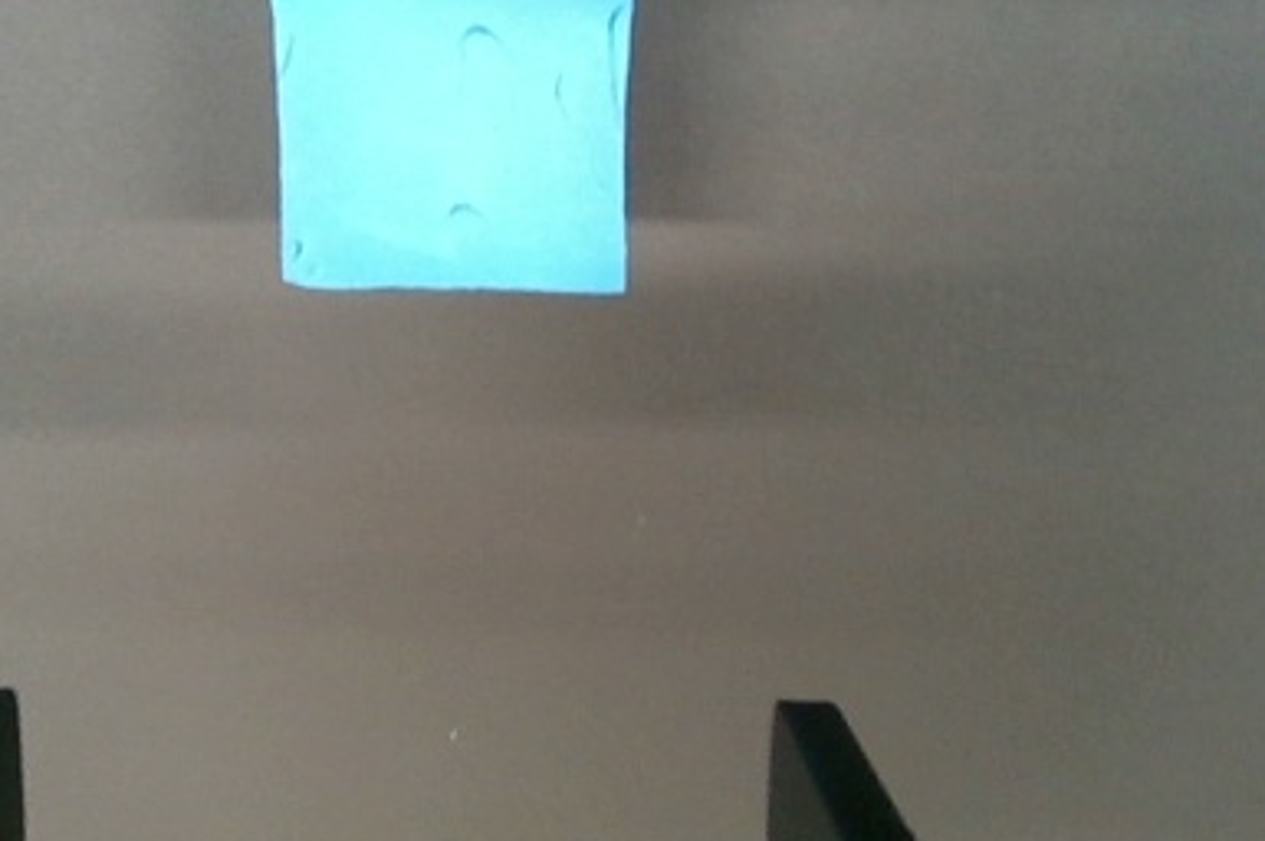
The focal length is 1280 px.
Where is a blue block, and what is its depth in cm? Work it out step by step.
Position in the image: (455, 24)
Edges: (277, 90), (625, 90)
Size in pixels = 625 − 277 = 348 px
Physical size ≈ 5.5 cm
Distance from the camera = focal length × physical size ÷ size in pixels = 1280 × 5.5 ÷ 348 = 20.2 cm
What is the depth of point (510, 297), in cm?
27.9
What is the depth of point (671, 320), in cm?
28.0
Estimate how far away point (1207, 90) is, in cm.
25.6
